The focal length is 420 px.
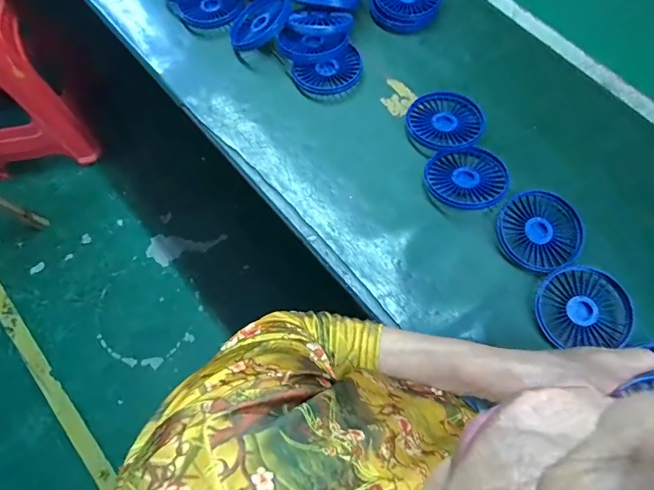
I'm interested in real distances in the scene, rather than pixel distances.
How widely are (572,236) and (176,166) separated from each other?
1118 millimetres

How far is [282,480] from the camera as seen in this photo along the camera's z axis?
6.53 inches

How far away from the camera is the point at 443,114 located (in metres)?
0.49

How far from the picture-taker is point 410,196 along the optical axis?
474 millimetres

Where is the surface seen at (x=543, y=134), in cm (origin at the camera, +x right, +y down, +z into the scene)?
(24.8, -12.8, 48.5)

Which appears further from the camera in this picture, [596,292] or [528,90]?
[528,90]

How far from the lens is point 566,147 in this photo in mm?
483

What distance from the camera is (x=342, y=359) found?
1.180 ft

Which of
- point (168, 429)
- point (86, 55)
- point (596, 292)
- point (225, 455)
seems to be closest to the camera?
point (225, 455)

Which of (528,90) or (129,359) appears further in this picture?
(129,359)

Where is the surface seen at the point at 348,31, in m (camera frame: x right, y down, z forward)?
(0.027, -0.269, 0.522)

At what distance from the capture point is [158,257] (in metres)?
1.18

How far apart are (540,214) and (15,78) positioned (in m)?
1.17

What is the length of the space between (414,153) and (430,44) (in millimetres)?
158

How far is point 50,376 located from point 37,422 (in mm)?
109

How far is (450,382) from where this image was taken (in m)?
0.33

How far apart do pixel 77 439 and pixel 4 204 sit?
636 mm

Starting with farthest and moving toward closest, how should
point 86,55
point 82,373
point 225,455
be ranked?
point 86,55, point 82,373, point 225,455

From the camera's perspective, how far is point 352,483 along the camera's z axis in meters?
0.19

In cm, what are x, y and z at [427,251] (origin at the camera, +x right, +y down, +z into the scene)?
(11.1, 0.7, 46.6)

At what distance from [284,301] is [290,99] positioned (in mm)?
715

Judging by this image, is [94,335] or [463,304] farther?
[94,335]

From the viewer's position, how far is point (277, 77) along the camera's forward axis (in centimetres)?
53.0
